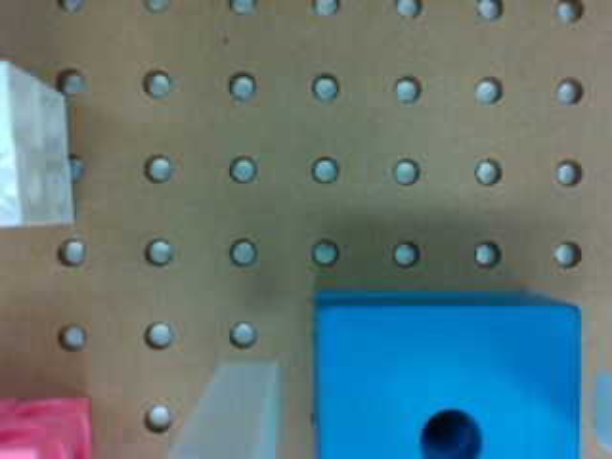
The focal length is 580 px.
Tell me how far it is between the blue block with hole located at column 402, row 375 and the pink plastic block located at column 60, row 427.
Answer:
Straight line: 8.8 centimeters.
